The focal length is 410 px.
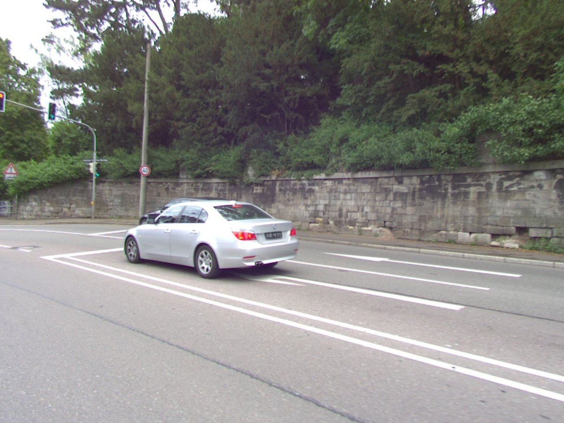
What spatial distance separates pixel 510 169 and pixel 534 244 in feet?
6.40

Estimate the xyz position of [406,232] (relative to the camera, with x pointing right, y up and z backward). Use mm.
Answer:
(3969, -638, -13078)

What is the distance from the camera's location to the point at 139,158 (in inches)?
971

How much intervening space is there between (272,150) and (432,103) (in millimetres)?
8168

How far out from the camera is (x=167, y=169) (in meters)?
23.1

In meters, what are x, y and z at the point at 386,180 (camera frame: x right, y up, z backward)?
(3.49, 1.01, -13.63)

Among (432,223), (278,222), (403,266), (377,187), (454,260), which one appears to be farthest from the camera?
(377,187)

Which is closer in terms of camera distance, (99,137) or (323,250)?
(323,250)

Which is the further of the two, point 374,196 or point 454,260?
point 374,196

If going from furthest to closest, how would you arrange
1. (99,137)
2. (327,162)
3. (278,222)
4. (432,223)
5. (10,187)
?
(10,187)
(99,137)
(327,162)
(432,223)
(278,222)

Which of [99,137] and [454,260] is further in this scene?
[99,137]

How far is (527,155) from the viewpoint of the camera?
10.0 meters

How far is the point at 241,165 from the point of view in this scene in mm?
19671

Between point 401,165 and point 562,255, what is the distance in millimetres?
5175

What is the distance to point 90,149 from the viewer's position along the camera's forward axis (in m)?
28.2

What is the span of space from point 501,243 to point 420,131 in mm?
3888

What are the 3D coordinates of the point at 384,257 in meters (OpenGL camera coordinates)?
(2.63, -1.14, -10.60)

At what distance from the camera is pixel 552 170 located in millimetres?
10230

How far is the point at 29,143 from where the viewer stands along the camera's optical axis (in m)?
33.8

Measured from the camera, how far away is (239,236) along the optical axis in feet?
24.4

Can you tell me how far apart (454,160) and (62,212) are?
78.0ft

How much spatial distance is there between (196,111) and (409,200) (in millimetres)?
12923

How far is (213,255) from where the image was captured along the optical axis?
25.2 ft
